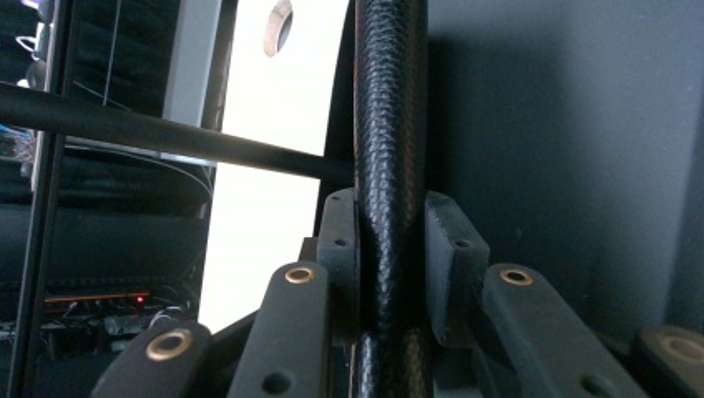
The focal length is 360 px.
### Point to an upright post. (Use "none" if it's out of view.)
(x=391, y=125)

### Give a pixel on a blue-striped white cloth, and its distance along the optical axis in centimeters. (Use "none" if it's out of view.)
none

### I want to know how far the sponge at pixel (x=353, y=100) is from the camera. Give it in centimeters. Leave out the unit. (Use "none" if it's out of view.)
none

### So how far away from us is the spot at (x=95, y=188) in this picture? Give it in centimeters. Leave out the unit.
141.0

